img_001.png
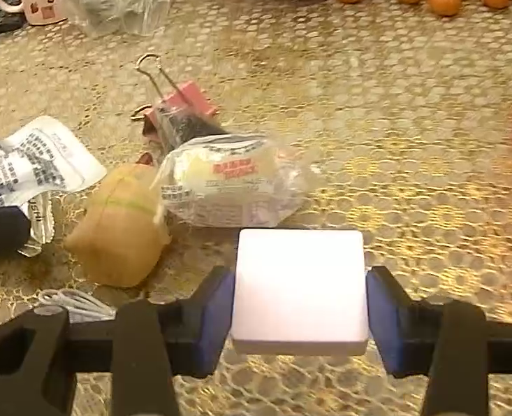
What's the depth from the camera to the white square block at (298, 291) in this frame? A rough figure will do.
Around 14 cm
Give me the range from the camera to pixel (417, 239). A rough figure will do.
Around 29 cm
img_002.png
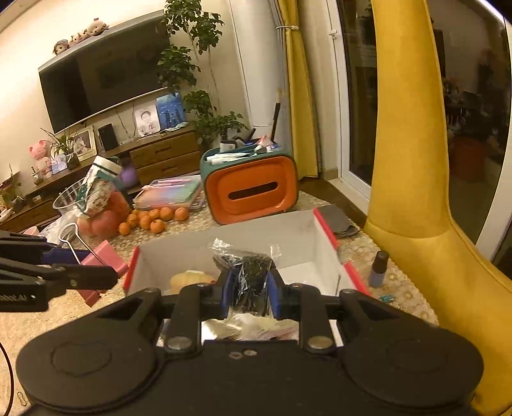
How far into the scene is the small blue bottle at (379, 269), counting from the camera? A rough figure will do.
Around 31 cm
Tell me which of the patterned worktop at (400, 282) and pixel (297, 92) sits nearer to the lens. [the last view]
The patterned worktop at (400, 282)
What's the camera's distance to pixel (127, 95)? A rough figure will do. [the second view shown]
Around 152 cm
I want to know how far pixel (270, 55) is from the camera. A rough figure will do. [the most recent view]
Around 128 cm
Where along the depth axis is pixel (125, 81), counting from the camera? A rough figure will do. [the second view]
Around 145 cm
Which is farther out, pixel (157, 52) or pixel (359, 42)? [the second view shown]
Pixel (157, 52)
